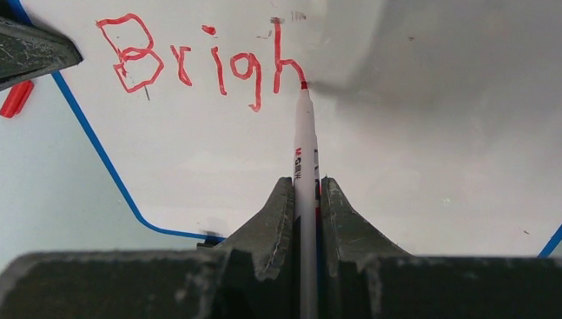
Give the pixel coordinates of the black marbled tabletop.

This photo doesn't show any black marbled tabletop.

